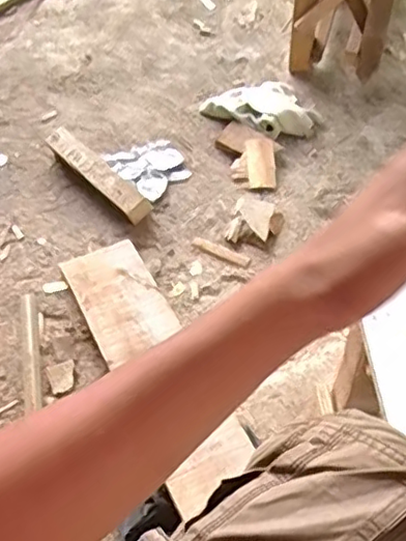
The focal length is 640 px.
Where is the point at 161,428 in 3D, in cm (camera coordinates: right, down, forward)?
(-2.1, 7.7, 31.3)

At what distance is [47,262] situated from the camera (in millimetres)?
1016

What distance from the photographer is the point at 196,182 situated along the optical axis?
1119 mm

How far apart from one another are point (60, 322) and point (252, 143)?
1.530 feet

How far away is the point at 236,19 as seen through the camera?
55.09 inches

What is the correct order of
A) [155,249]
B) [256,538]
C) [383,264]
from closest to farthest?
[383,264] → [256,538] → [155,249]

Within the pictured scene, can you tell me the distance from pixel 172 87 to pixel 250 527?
1010mm

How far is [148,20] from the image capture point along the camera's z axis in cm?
139.7

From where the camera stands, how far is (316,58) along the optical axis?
125.9 cm

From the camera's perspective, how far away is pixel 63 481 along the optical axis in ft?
0.981

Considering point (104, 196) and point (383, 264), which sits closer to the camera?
point (383, 264)

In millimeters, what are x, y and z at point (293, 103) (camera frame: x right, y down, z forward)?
(164, -305, 1189)

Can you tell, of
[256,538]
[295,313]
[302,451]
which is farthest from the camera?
[302,451]

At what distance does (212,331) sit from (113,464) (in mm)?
80

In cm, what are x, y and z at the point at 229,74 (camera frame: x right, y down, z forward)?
(5.1, -39.0, 129.2)

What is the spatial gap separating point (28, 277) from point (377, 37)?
760 mm

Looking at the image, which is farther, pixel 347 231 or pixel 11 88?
pixel 11 88

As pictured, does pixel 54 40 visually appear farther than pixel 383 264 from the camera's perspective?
Yes

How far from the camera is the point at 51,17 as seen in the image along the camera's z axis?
4.666ft

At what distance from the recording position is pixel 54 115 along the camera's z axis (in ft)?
4.054

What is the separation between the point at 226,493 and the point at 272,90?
2.932ft

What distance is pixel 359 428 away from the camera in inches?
17.95

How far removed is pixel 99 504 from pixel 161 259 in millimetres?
742
